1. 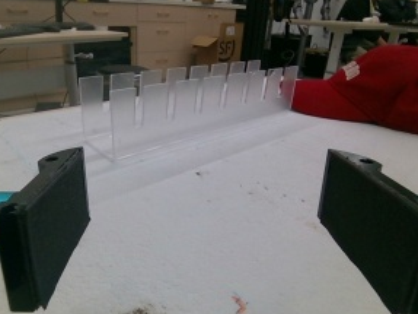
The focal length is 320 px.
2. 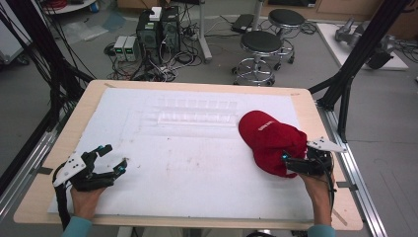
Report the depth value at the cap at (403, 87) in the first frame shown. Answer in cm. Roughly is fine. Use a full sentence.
Seen from the camera, the cap at (403, 87) in the first frame shown lies at a depth of 44 cm.
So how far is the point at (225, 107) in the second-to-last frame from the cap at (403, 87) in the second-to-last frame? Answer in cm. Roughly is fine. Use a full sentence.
The 3D distance between the point at (225, 107) in the second-to-last frame and the cap at (403, 87) in the second-to-last frame comes to 24 cm.
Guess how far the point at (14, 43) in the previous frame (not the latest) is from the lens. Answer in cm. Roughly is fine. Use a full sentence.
By my estimate, the point at (14, 43) in the previous frame (not the latest) is 117 cm from the camera.
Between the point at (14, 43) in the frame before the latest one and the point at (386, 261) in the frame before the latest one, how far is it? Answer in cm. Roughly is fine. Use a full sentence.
The actual distance between the point at (386, 261) in the frame before the latest one and the point at (14, 43) in the frame before the latest one is close to 145 cm.
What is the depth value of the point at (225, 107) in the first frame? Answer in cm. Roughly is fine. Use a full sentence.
The estimated depth of the point at (225, 107) in the first frame from the camera is 38 cm.
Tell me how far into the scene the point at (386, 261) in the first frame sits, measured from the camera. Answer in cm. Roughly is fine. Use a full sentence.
Relative to the camera, the point at (386, 261) in the first frame sits at a depth of 8 cm.
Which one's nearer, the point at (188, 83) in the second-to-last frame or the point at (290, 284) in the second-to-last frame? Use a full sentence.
Depth-wise, of the point at (188, 83) in the second-to-last frame and the point at (290, 284) in the second-to-last frame, the nearer is the point at (290, 284) in the second-to-last frame.
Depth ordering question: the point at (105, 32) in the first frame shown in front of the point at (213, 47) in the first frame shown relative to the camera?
yes
